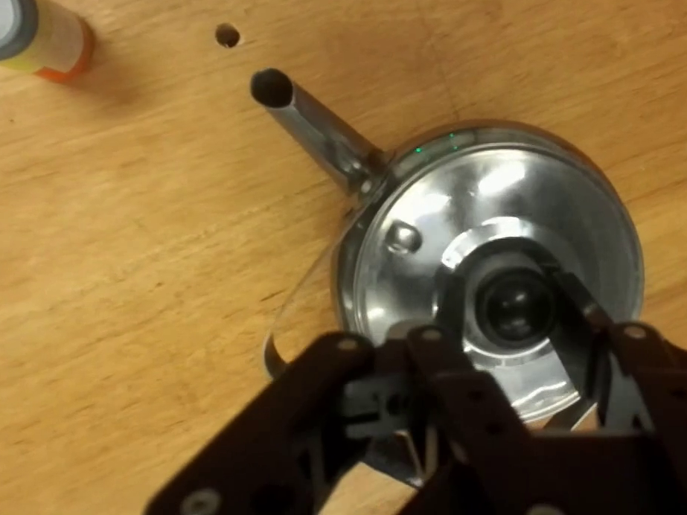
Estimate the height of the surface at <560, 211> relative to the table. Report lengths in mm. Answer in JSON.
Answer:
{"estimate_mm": 81}
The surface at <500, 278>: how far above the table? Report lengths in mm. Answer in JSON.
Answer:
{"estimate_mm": 96}
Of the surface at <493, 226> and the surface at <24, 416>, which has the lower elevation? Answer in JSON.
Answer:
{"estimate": "surface at <24, 416>"}
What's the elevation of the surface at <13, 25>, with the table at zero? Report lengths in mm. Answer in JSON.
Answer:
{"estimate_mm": 57}
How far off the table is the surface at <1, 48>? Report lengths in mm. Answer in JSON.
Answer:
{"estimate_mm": 56}
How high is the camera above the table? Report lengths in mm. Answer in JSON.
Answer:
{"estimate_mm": 247}
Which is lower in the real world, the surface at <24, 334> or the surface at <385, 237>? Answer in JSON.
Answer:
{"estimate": "surface at <24, 334>"}
